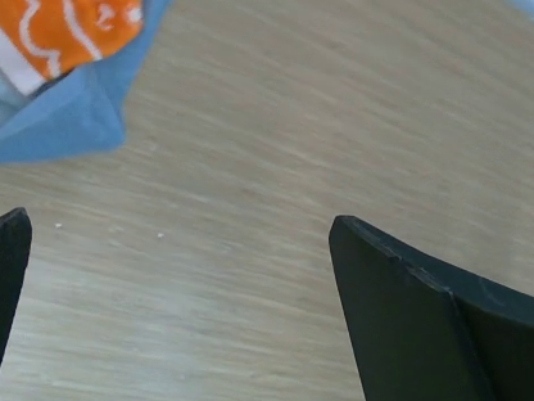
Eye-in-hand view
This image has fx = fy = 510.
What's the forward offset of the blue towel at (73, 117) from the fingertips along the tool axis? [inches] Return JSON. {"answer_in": 6.4}
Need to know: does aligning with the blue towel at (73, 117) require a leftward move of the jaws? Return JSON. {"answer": true}
